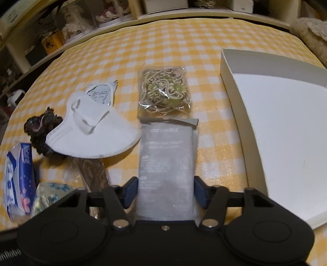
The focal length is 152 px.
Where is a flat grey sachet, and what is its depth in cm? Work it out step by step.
Position in the image: (166, 161)
Edge pixels: (138, 168), (195, 170)
Apparent size = √((195 - 138)² + (170 - 168)²) = 57 px
Physical size ≈ 5.2 cm
Depth = focal length × physical size / apparent size = 152 × 5.2 / 57 = 13.9 cm
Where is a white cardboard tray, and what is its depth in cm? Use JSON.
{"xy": [232, 81], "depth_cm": 17.3}
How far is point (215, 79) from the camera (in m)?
0.24
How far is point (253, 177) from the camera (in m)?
0.13
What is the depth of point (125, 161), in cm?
18.8
